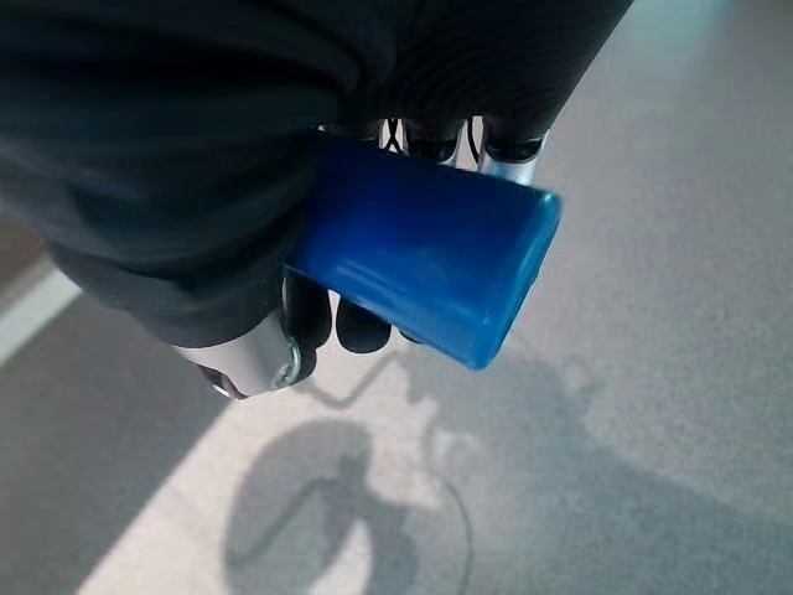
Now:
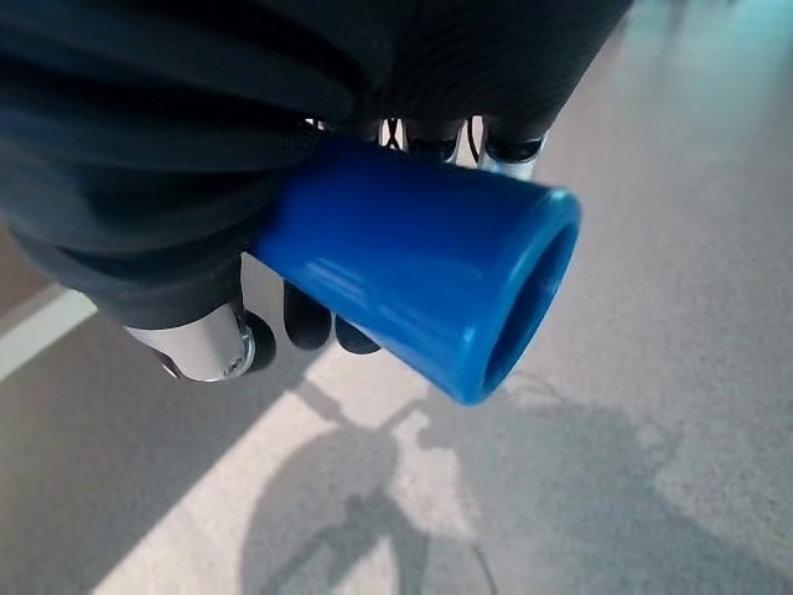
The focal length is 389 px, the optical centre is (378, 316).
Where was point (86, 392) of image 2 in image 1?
[51, 386]
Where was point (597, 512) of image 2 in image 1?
[540, 448]
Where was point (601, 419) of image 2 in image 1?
[543, 369]
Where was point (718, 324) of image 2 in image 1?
[643, 274]
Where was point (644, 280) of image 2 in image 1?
[582, 237]
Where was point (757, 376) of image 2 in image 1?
[674, 320]
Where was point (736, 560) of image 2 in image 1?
[651, 477]
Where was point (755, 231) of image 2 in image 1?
[680, 182]
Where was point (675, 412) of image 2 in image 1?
[605, 357]
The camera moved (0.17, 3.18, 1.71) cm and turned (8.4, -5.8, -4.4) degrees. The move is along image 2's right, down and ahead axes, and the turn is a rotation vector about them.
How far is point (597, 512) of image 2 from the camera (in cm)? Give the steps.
Same point in image 1: (540, 448)
Lens distortion: small
Corrected for the turn = (540, 448) rotated by (-8.4, 5.8, 4.4) degrees = (587, 540)
Disparity in y = 540 - 512 = 28 px
Pixels from centre = 540 - 316 = 224 px
Depth = (focal length · move down - pixels from centre · move ahead) / disparity = (389 · 3.18 - 224 · 1.71) / 28 = (1237.02 - 383.04) / 28 = 853.98 / 28 = 30.5 cm
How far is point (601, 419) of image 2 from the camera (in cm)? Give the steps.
Same point in image 1: (543, 369)
Lens distortion: small
Corrected for the turn = (543, 369) rotated by (-8.4, 5.8, 4.4) degrees = (591, 448)
Disparity in y = 448 - 419 = 29 px
Pixels from centre = 448 - 316 = 132 px
Depth = (focal length · move down - pixels from centre · move ahead) / disparity = (389 · 3.18 - 132 · 1.71) / 29 = (1237.02 - 225.72) / 29 = 1011.3 / 29 = 34.9 cm
